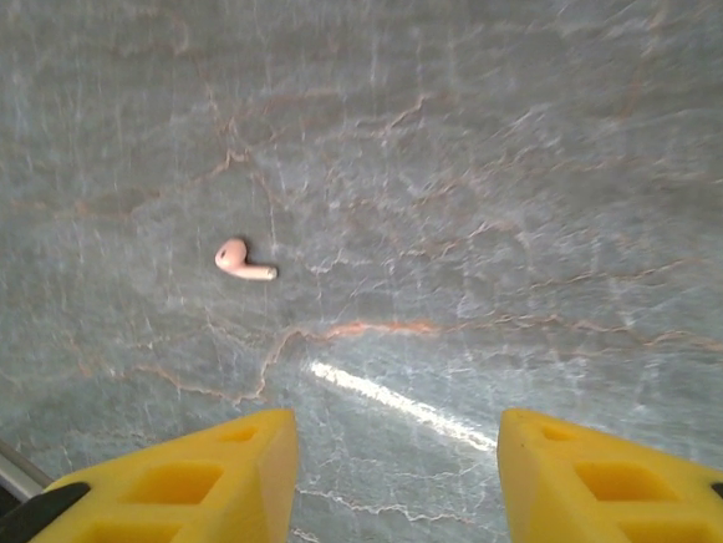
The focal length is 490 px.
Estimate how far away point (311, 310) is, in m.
0.232
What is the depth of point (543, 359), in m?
0.188
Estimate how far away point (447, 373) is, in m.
0.205
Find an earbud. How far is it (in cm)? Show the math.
Position in the image: (232, 257)
Endpoints: (222, 247), (261, 279)
Size in pixels = √((261 - 222)² + (279 - 247)²) = 50 px
True size ≈ 2.6 cm
Distance from the camera = focal length × true size / size in pixels = 490 × 2.6 / 50 = 25.5 cm
